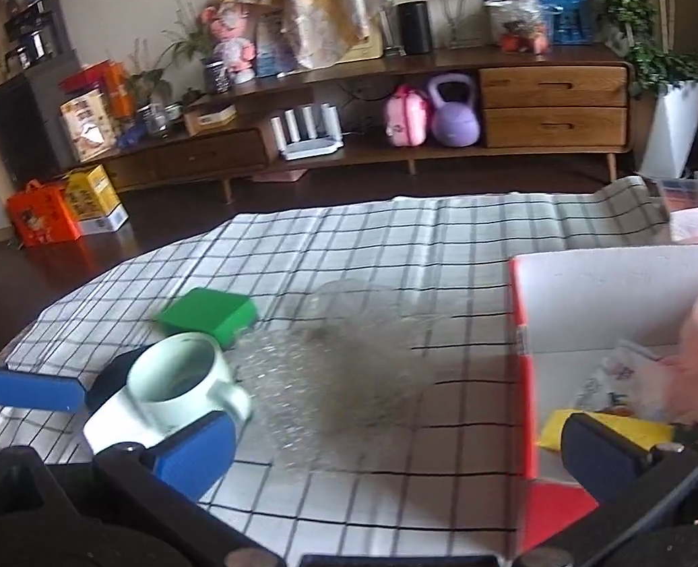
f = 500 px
How big is the depth gap between pixel <302, 142> and the wooden sideboard @ <480, 110> in feet? Leave out the unit.
1.2
What margin of depth does pixel <513, 359> have over pixel <261, 524> in feet? Leave out the unit.
0.3
Work out how far pixel <513, 359> is from the wooden sideboard @ <480, 110>. In feet, please. Leave out the unit.
4.6
Measure how far the green sponge block @ <207, 314> and pixel <261, 524> are from each other. In feet, please. Leave out the unit.
0.8
The green sponge block @ <207, 314> closer than pixel <690, 15>? (Y/N)
Y
What is the direct line distance between pixel <211, 104> and pixel <221, 92> in feet? Leave out the unit.
0.3
